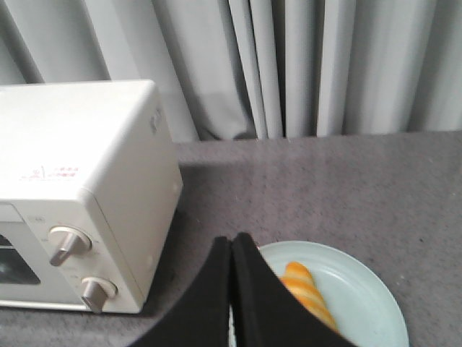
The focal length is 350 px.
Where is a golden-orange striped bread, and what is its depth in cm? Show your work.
Pixel: (297, 280)
Edges: (286, 266), (333, 319)
Apparent span = √((333 − 286)² + (319 − 266)²) = 71 px
Actual span ≈ 7.9 cm
Distance from the camera = focal length × actual span ÷ apparent span = 350 × 7.9 ÷ 71 = 38.9 cm
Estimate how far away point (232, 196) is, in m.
0.560
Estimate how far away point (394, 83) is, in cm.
60.0
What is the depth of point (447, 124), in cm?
64.3
